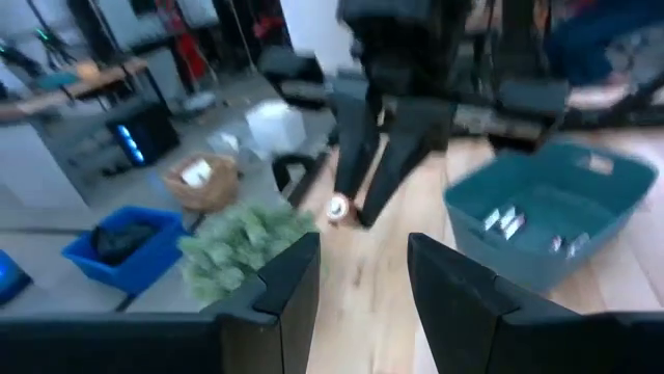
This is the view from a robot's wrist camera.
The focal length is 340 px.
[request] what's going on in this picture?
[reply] Black gripper fingers point over a wooden table while another black gripper holds a small light-tipped object, with a teal bin to the right and a cluttered room with a blue bin and a basket to the left.
[request] How far is the surface at [426, 148] from me, looking through this camera, in inches?
[reply] around 8.0 inches
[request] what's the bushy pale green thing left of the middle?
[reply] It looks like a leafy plant, possibly an artificial one.
[request] What is the depth value of the plant located at [244, 241], in inches?
[reply] around 12.9 inches
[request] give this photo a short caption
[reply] A blurry wrist-camera view of a robot gripper over a wooden table, with another black gripper holding a small object.
[request] depth of the surface at [390, 306]
Answer in inches.
[reply] around 14.8 inches
